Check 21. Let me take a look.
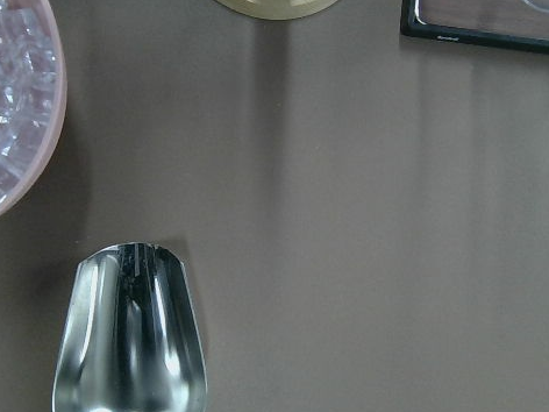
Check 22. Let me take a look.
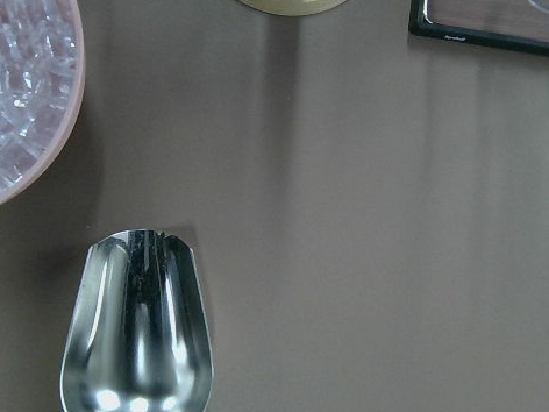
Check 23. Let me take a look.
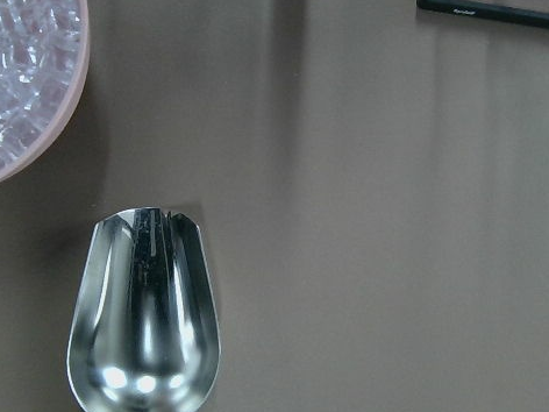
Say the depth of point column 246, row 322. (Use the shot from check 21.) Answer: Roughly 386 mm.
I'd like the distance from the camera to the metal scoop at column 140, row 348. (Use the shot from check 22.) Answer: Looks like 353 mm.
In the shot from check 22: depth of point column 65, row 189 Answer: Roughly 380 mm.
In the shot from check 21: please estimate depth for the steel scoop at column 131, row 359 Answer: Approximately 347 mm.
